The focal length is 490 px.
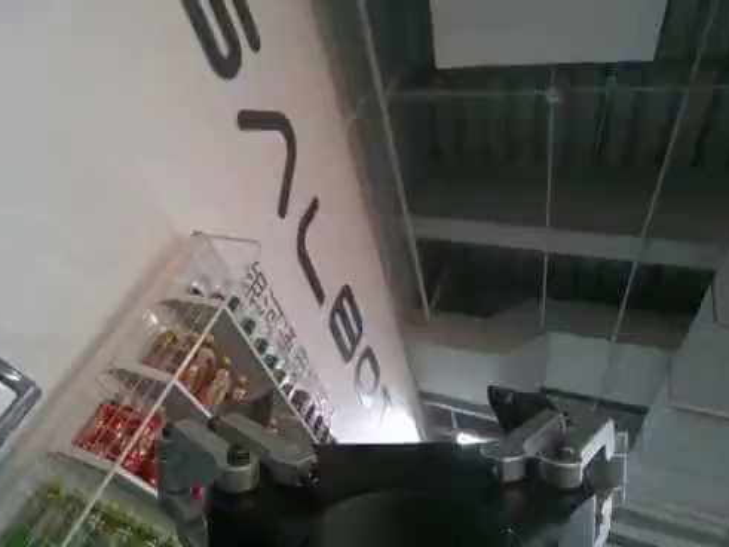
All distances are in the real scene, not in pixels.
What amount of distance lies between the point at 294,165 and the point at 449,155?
217.5 centimetres

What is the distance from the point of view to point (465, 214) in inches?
164.10

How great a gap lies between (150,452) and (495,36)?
257.6 cm

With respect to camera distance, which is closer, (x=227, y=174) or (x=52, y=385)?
(x=52, y=385)

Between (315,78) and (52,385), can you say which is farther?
(315,78)

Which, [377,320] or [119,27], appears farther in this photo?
[377,320]

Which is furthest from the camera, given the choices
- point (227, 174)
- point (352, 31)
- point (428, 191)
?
point (428, 191)

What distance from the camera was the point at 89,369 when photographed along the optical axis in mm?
1778

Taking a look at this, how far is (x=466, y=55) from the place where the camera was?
2.814 m

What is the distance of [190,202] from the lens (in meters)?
2.187

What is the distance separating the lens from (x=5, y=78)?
4.678 feet

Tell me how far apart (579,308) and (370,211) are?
2.554m

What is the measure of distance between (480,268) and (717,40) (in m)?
3.203

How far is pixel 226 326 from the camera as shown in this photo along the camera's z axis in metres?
1.955

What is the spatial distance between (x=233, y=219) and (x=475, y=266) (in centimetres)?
380.0

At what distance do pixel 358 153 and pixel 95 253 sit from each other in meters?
2.329

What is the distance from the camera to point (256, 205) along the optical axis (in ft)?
8.694

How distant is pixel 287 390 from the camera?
2.498 m

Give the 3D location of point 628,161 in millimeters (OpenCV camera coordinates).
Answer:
(2077, -878, 3869)

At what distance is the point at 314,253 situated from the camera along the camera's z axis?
3377 millimetres

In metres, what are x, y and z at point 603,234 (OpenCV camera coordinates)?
(1.751, -0.286, 3.603)

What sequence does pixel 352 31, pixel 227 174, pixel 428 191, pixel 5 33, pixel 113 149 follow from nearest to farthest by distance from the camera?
pixel 5 33 → pixel 113 149 → pixel 227 174 → pixel 352 31 → pixel 428 191

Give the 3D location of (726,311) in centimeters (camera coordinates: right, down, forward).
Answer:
(201.2, 21.1, 270.9)
